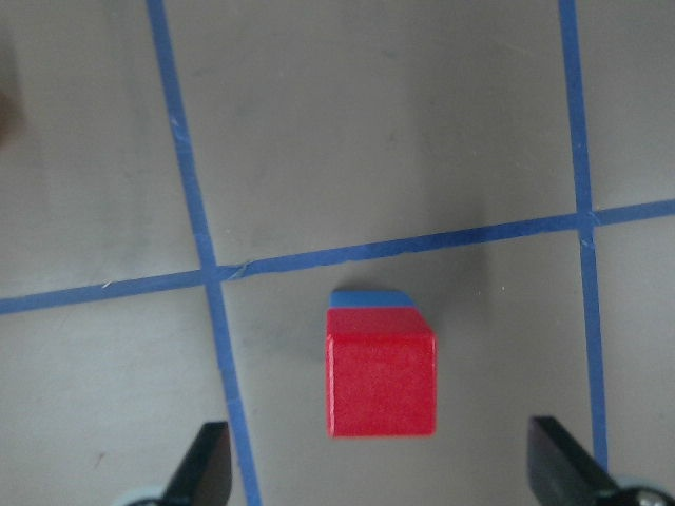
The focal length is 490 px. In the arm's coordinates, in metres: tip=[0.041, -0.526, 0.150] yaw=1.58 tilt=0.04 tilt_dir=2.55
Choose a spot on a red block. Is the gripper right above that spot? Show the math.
Red block: at (381, 348)
Where the gripper would land: (364, 376)
Gap right in the picture ≈ 0.007 m
Gap up in the picture ≈ 0.012 m
Picture right, in the arm's axes = (cos(yaw), sin(yaw)) = (cos(1.58), sin(1.58)) = (-0.009, 1.000)
Picture up, in the arm's axes = (-sin(yaw), cos(yaw)) = (-1.000, -0.009)
Move = gap right × picture right + gap up × picture up = 0.007 × (-0.009, 1.000) + 0.012 × (-1.000, -0.009) = (-0.012, 0.007) m
New position = tip + move = (0.041, -0.526) + (-0.012, 0.007) = (0.029, -0.519) m
Distance to move = √((-0.012)² + 0.007²) = 0.014 m
Lined up (within 0.02 m)? 0.014 < 0.02, so yes
